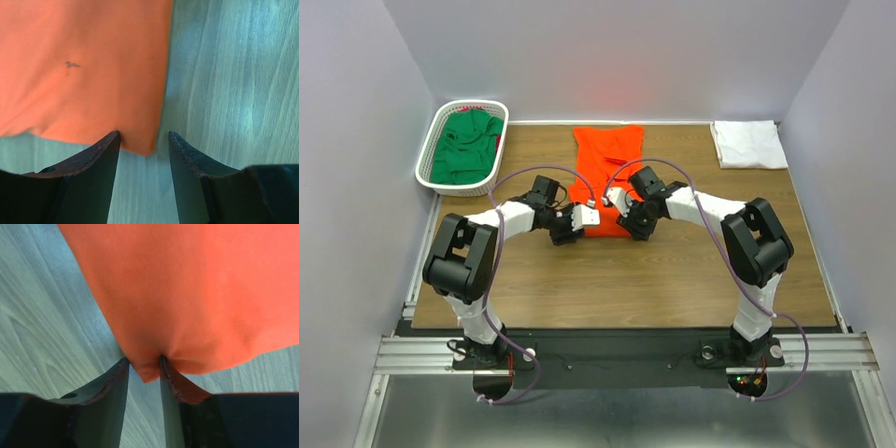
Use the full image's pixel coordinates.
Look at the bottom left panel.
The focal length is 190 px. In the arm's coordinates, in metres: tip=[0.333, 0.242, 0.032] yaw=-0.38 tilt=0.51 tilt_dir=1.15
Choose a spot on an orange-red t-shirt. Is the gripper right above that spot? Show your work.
Orange-red t-shirt: pixel (187, 294)
Going straight down, the gripper lands at: (144, 360)
Error right in the image: about 0.031 m
Error up in the image: about 0.052 m
Image right, in the arm's axes = (cos(yaw), sin(yaw)) = (cos(-0.38), sin(-0.38)) = (0.929, -0.371)
Image up, in the arm's axes = (-sin(yaw), cos(yaw)) = (0.371, 0.929)
Move = error right * image right + error up * image up = 0.031 * (0.929, -0.371) + 0.052 * (0.371, 0.929) = (0.048, 0.037) m
Target = tip + move = (0.333, 0.242) + (0.048, 0.037) = (0.381, 0.279) m
Distance to move = sqrt(0.048^2 + 0.037^2) = 0.061 m
Lined up (within 0.02 m)? 0.061 >= 0.02, so no
